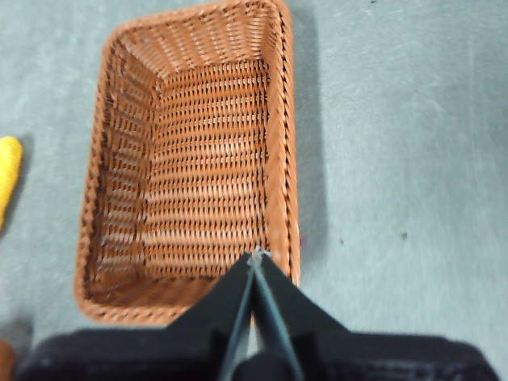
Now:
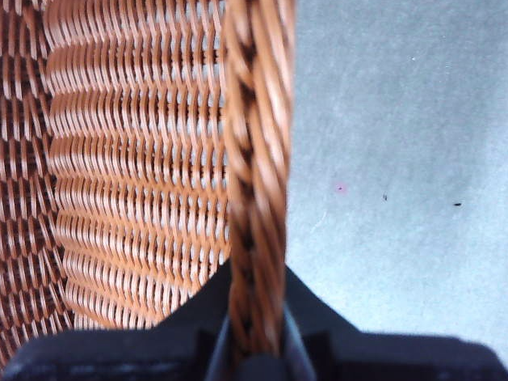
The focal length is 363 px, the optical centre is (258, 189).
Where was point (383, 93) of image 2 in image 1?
[318, 153]
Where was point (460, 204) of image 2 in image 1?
[406, 233]
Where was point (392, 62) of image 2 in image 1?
[321, 130]
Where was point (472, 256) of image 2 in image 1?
[431, 279]
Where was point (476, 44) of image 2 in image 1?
[381, 107]
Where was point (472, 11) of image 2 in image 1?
[372, 86]
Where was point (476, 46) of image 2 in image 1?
[381, 109]
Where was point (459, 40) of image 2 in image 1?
[368, 107]
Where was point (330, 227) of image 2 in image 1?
hidden
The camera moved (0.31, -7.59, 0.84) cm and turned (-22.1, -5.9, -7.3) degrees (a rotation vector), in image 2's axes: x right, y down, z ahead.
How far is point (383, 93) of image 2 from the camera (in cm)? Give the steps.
Same point in image 1: (318, 153)
Lens distortion: small
Corrected for the turn = (318, 153) rotated by (22.1, 5.9, 7.3) degrees = (382, 8)
Disparity in y = 8 - 93 = -85 px
Pixels from centre = 8 - 189 = -181 px
Depth = (focal length * move down - pixels from centre * move ahead) / disparity = (363 * (-7.59) - (-181) * 0.84) / (-85) = (-2755.17 - (-152.04)) / (-85) = -2603.13 / (-85) = 30.6 cm
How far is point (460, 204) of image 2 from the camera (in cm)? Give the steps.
Same point in image 1: (406, 233)
Lens distortion: small
Corrected for the turn = (406, 233) rotated by (22.1, 5.9, 7.3) degrees = (457, 112)
Disparity in y = 112 - 204 = -92 px
Pixels from centre = 112 - 189 = -77 px
Depth = (focal length * move down - pixels from centre * move ahead) / disparity = (363 * (-7.59) - (-77) * 0.84) / (-92) = (-2755.17 - (-64.68)) / (-92) = -2690.49 / (-92) = 29.2 cm
